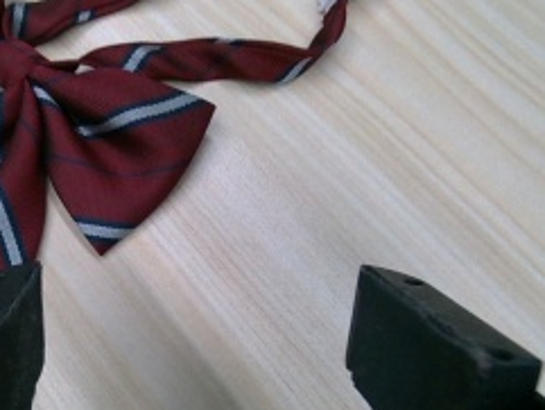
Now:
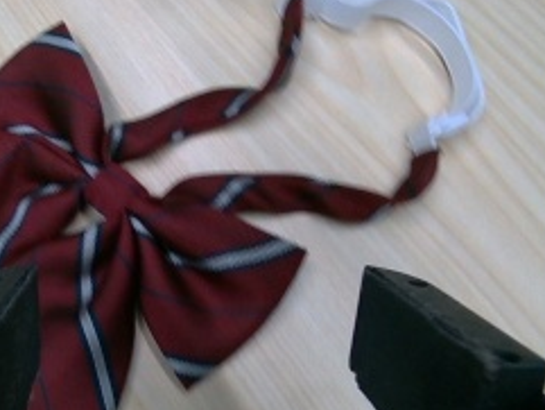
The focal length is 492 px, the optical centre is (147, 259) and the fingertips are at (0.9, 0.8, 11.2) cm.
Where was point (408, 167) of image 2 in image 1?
[319, 27]
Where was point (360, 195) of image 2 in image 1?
[269, 52]
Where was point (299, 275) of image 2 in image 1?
[210, 131]
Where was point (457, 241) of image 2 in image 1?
[375, 95]
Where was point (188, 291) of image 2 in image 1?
[98, 155]
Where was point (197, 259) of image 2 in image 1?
[104, 120]
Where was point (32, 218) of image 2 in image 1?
out of view
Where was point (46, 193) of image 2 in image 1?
out of view
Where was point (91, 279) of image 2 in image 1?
out of view
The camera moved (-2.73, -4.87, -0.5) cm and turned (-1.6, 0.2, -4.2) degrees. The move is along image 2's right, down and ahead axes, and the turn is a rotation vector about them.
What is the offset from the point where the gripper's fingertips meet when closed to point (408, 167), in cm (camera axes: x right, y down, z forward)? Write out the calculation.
Match in image 1: (319, 27)
Lens distortion: small
Corrected for the turn = (319, 27) rotated by (1.6, -0.2, 4.2) degrees = (337, 24)
Disparity in y = 24 − 167 = -143 px
Pixels from centre = 24 − 259 = -235 px
Depth = (focal length × move down − pixels from centre × move ahead) / disparity = (492 × (-4.87) − (-235) × (-0.5)) / (-143) = (-2396.04 − 117.5) / (-143) = -2513.54 / (-143) = 17.6 cm
Right of the camera = (x − centre x) × depth / focal length = (408 − 147) × 17.6 / 492 = 9.3 cm
Down from the camera = (y − centre y) × depth / focal length = (167 − 259) × 17.6 / 492 = -3.3 cm
From the fingertips = (right, down, depth) − fingertips = (9.3, -3.3, 17.6) − (0.9, 0.8, 11.2) = (8.4, -4.1, 6.4) cm
Between the fingers? no
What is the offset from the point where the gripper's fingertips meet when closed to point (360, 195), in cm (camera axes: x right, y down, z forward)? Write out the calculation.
Match in image 1: (269, 52)
Lens distortion: small
Corrected for the turn = (269, 52) rotated by (1.6, -0.2, 4.2) degrees = (284, 45)
Disparity in y = 45 − 195 = -150 px
Pixels from centre = 45 − 259 = -214 px
Depth = (focal length × move down − pixels from centre × move ahead) / disparity = (492 × (-4.87) − (-214) × (-0.5)) / (-150) = (-2396.04 − 107) / (-150) = -2503.04 / (-150) = 16.7 cm
Right of the camera = (x − centre x) × depth / focal length = (360 − 147) × 16.7 / 492 = 7.2 cm
Down from the camera = (y − centre y) × depth / focal length = (195 − 259) × 16.7 / 492 = -2.2 cm
From the fingertips = (right, down, depth) − fingertips = (7.2, -2.2, 16.7) − (0.9, 0.8, 11.2) = (6.3, -3.0, 5.5) cm
Between the fingers? no
